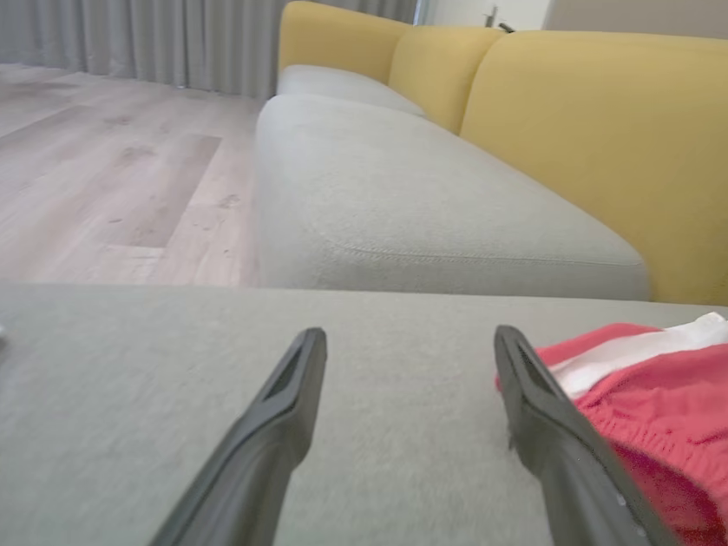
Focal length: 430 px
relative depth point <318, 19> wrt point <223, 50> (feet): -2.4
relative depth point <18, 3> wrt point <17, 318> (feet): 8.7
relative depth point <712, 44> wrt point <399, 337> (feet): 1.3
